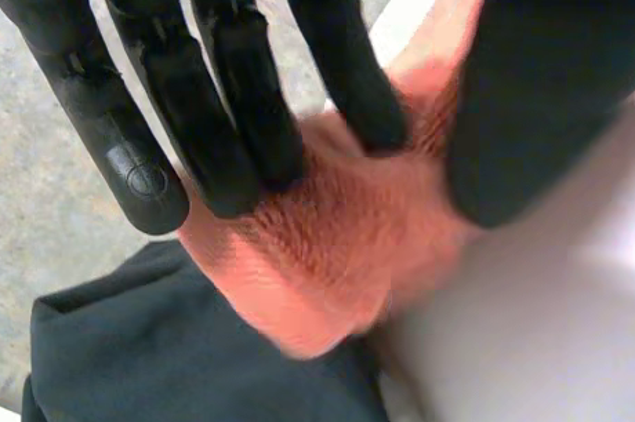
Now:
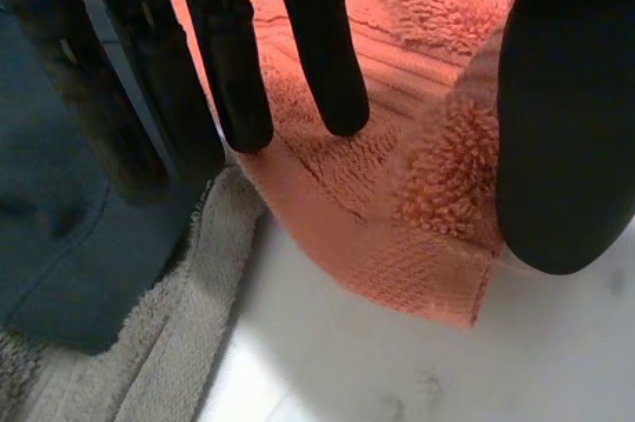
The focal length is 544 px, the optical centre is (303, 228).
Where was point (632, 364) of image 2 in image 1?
out of view
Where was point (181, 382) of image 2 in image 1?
out of view
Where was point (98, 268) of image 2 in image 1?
out of view
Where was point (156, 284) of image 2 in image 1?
out of view
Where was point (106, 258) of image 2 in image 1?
out of view
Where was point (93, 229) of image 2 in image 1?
out of view
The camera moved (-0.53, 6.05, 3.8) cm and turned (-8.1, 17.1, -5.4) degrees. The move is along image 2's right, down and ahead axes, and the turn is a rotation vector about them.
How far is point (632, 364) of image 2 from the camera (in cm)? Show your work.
Match in image 1: out of view, so can't triangulate
Estimated depth ≈ 9.4 cm
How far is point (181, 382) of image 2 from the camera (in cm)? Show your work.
Match in image 1: out of view, so can't triangulate
Estimated depth ≈ 15.0 cm
